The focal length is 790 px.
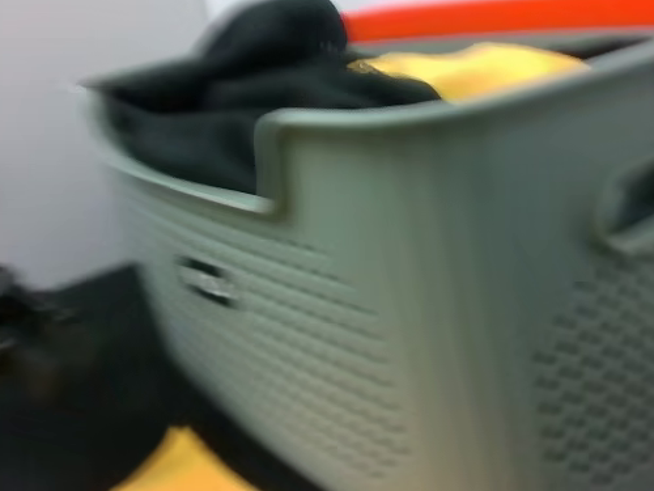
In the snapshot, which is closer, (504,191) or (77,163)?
(504,191)

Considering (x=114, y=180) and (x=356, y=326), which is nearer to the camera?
(x=356, y=326)

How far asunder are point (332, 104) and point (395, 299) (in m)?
0.107

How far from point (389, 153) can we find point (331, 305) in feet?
0.272

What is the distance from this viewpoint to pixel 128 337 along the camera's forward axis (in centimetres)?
57.7

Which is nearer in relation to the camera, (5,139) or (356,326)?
(356,326)

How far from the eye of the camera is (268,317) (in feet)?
1.162

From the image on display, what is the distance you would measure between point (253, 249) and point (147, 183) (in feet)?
0.310

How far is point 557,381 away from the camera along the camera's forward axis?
0.297m

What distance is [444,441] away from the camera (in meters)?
0.302

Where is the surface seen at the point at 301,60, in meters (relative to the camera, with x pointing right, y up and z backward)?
(-0.014, 0.100, -0.428)

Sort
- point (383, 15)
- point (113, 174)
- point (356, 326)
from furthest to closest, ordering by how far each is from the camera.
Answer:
point (383, 15) > point (113, 174) > point (356, 326)

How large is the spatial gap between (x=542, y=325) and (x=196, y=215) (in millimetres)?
168

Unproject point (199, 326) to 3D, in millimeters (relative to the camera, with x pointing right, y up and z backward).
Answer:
(-69, -44, -433)

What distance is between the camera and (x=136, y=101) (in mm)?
428

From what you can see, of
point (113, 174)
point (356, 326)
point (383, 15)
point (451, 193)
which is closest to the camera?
point (451, 193)

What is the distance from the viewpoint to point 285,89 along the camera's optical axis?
367 millimetres

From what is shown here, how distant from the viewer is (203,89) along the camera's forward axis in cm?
40.8

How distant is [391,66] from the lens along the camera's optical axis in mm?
450

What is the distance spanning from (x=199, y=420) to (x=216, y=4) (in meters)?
0.414

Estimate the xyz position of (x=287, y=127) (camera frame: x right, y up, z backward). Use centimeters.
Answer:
(-1.4, 4.0, -27.0)

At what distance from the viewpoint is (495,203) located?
0.255 meters

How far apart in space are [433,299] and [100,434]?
0.935ft
